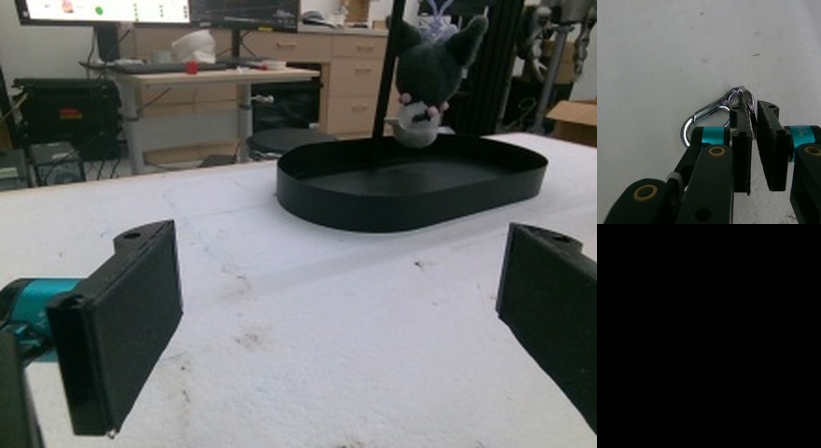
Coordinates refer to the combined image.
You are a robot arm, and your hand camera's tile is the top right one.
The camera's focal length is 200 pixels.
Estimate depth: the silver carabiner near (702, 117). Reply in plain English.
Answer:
It's roughly 12.0 cm from the lens.
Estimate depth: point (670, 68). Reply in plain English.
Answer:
It's roughly 12.8 cm from the lens.
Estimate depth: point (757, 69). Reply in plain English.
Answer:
It's roughly 12.6 cm from the lens.
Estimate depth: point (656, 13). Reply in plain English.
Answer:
It's roughly 13.3 cm from the lens.
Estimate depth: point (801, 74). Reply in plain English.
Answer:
It's roughly 12.5 cm from the lens.
